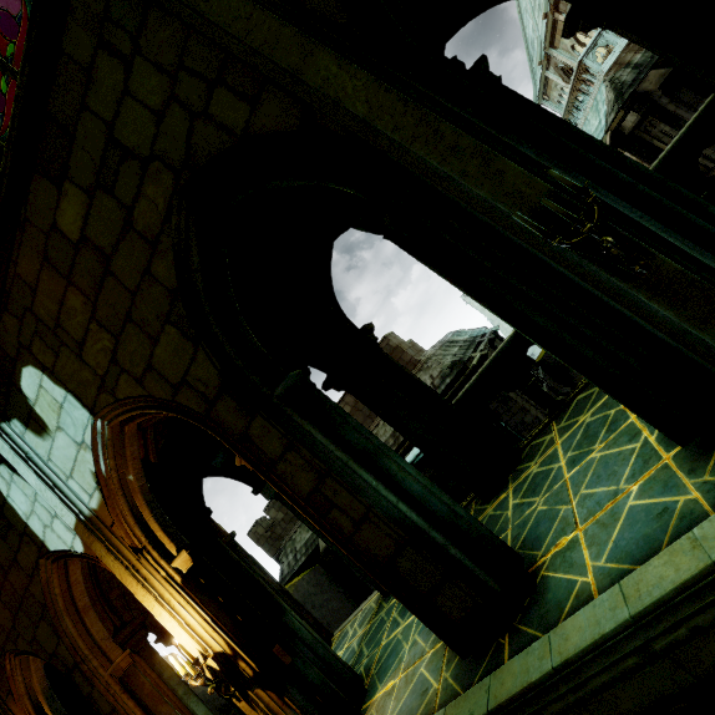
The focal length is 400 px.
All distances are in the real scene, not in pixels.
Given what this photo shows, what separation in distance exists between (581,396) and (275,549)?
68.0ft

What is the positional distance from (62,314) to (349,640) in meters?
7.43

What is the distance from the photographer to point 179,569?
507 centimetres

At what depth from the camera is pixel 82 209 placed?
428 cm

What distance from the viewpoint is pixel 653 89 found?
14.2 metres

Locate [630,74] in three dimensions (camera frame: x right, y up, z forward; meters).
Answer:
(10.15, 10.49, 15.17)

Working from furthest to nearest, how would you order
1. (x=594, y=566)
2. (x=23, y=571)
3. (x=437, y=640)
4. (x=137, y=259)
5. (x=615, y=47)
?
(x=615, y=47), (x=23, y=571), (x=437, y=640), (x=137, y=259), (x=594, y=566)

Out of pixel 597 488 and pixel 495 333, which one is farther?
pixel 495 333

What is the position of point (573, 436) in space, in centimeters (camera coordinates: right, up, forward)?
(277, -103, 513)

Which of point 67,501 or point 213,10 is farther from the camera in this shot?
point 67,501

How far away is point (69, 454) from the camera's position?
5.20 metres

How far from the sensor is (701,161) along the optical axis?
52.0 feet

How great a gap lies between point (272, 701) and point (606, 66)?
2206 centimetres

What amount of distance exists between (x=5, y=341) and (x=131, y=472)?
241 centimetres

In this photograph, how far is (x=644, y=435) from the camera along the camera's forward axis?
3733 mm

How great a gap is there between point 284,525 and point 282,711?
58.8ft

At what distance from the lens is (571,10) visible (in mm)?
4833

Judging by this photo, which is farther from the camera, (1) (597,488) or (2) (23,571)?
(2) (23,571)

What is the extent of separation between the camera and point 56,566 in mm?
6070

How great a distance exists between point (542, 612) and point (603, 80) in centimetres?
2002

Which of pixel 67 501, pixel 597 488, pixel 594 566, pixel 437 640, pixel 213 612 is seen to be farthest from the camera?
pixel 67 501

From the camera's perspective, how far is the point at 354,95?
9.55 feet

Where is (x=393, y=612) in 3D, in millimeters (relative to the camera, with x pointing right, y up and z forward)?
(580, -4203, 6471)
